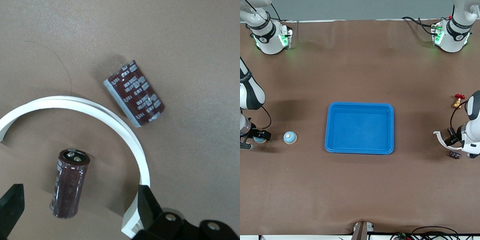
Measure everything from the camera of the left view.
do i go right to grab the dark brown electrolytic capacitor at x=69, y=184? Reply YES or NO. NO
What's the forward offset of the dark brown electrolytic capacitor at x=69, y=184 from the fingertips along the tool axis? 1.1 centimetres
